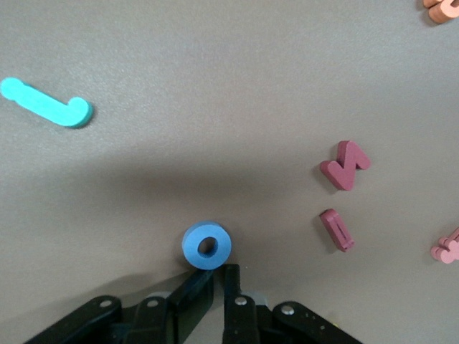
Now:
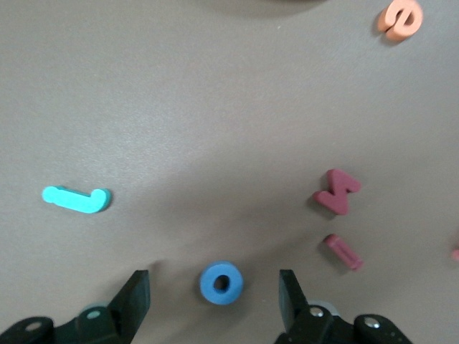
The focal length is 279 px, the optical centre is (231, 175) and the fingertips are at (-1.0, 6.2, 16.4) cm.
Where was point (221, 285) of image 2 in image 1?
[206, 247]
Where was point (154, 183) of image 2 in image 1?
[150, 109]
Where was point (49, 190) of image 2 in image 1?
[10, 83]
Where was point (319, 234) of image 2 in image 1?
[318, 207]
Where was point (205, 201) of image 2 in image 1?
[205, 146]
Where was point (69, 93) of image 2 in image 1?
out of view
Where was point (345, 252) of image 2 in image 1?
[340, 230]
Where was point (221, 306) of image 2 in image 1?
[204, 270]
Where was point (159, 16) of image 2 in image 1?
out of view
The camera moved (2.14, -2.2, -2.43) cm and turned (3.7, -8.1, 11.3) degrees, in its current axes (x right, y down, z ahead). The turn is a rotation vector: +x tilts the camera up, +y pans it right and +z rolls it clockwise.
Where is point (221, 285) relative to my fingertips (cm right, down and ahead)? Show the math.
Match in image 1: (206, 247)
Lens distortion: small
Without the rotation = (206, 247) rotated by (-3.7, 8.1, -11.3) degrees = (262, 266)
Shift in x = 262 - 221 = 41 px
Pixels from centre = 262 - 231 = 31 px
Depth = (focal length * move right - pixels from centre * move ahead) / shift = (279 * 2.14 - 31 * (-2.43)) / 41 = (597.06 - (-75.33)) / 41 = 672.39 / 41 = 16.4 cm
Right of the camera = (x - centre x) * depth / focal length = (221 - 231) * 16.4 / 279 = -0.6 cm
Down from the camera = (y - centre y) * depth / focal length = (285 - 175) * 16.4 / 279 = 6.5 cm
From the fingertips = (right, down, depth) - fingertips = (-0.6, 6.5, 16.4) - (-1.0, 6.2, 16.4) = (0.4, 0.3, 0.0) cm
Would closing now pinch that exact spot? yes
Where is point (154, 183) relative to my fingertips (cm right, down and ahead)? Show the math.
Match in image 1: (150, 109)
Lens distortion: small
Without the rotation = (150, 109) rotated by (-3.7, 8.1, -11.3) degrees = (183, 142)
Shift in y = 142 - 183 = -41 px
Pixels from centre = 142 - 175 = -33 px
Depth = (focal length * move down - pixels from centre * move ahead) / shift = (279 * (-2.2) - (-33) * (-2.43)) / (-41) = (-613.8 - 80.19) / (-41) = -693.99 / (-41) = 16.9 cm
Right of the camera = (x - centre x) * depth / focal length = (154 - 231) * 16.9 / 279 = -4.7 cm
Down from the camera = (y - centre y) * depth / focal length = (183 - 175) * 16.9 / 279 = 0.5 cm
From the fingertips = (right, down, depth) - fingertips = (-4.7, 0.5, 16.9) - (-1.0, 6.2, 16.4) = (-3.7, -5.7, 0.5) cm
Would closing now pinch that exact spot? no
